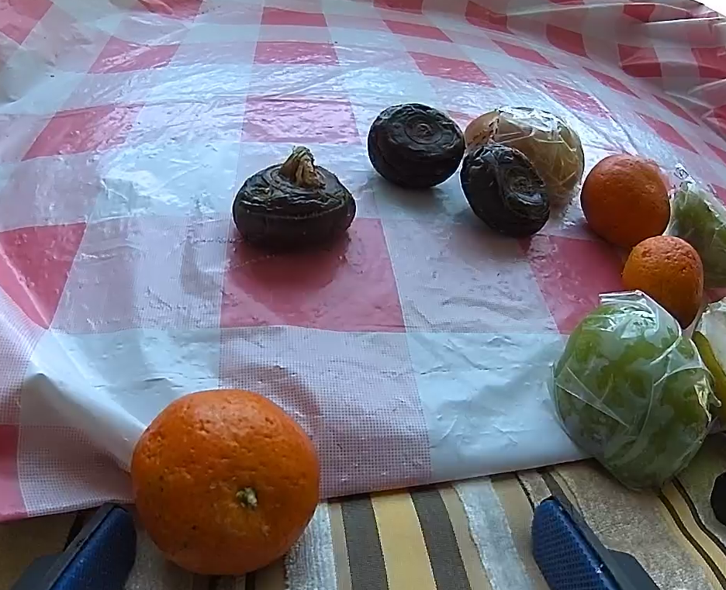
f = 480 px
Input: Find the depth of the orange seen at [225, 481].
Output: 3.2 inches
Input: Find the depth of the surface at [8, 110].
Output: 8.5 inches
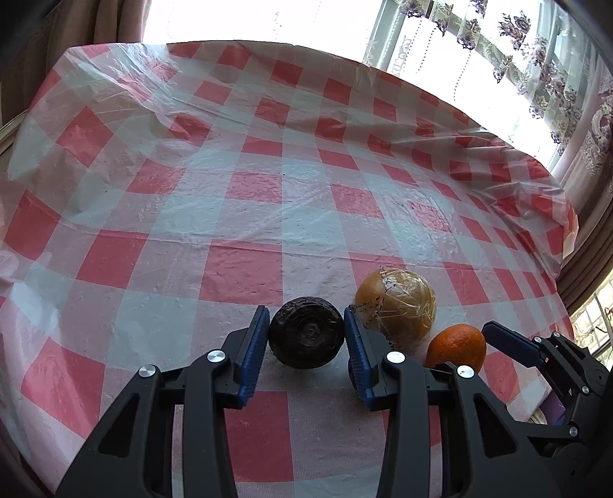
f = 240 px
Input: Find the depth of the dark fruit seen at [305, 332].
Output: 4.6 inches
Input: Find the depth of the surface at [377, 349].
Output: 3.4 inches
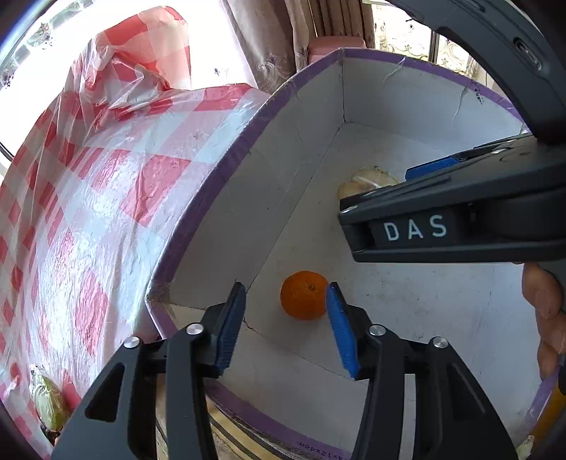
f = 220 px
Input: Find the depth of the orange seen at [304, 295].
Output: 6.4 inches
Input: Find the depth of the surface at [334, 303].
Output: 3.9 inches
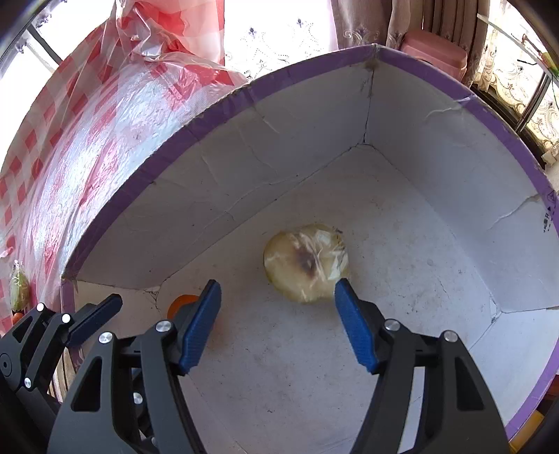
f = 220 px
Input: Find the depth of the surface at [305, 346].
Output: 6.2 inches
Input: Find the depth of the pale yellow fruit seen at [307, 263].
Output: 5.8 inches
